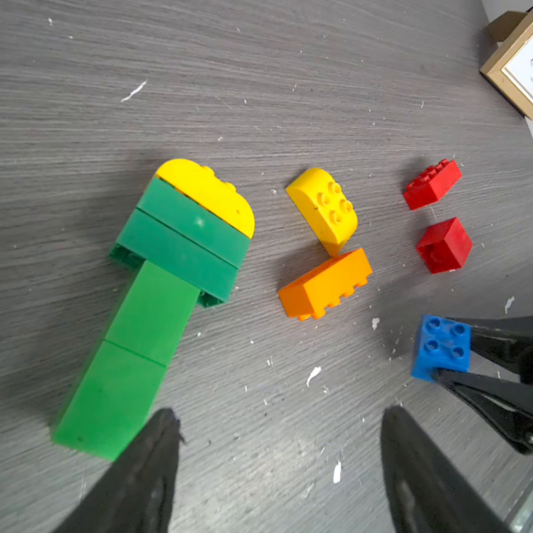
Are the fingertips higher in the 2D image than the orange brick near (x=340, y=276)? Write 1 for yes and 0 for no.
0
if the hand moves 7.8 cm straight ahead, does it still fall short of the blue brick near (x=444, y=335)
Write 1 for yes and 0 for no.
1
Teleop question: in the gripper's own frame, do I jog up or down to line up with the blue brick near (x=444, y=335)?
Down
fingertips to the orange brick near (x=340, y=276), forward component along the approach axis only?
Approx. 13.7 cm
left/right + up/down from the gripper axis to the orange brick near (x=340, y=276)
4.5 cm to the right and 4.5 cm down
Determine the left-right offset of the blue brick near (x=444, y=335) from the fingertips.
12.1 cm to the right
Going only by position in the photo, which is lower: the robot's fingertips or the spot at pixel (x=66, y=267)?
The robot's fingertips
